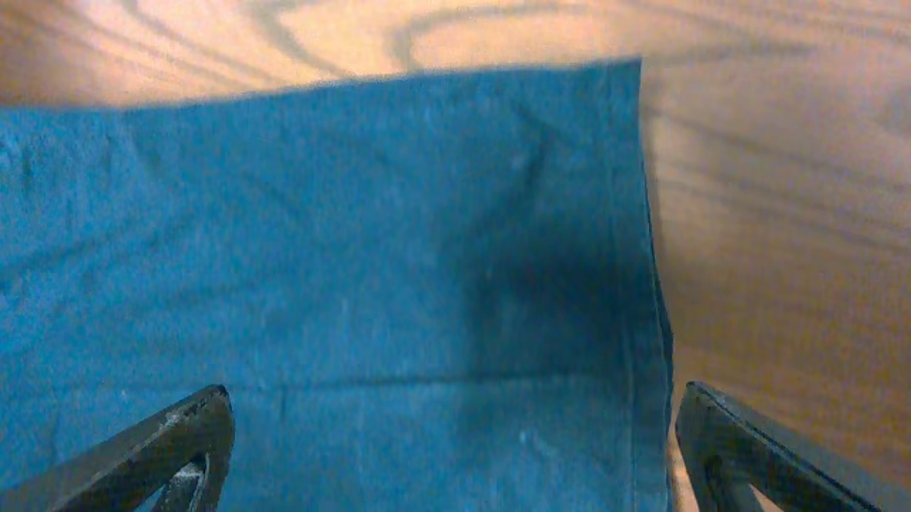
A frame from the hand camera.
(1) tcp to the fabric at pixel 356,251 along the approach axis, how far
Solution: 13.2 centimetres.
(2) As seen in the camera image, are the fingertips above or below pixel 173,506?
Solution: Above.
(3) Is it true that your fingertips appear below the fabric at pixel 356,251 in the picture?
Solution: Yes.
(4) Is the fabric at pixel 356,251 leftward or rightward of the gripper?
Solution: Left.
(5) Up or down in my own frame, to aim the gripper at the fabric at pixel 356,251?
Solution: Down.
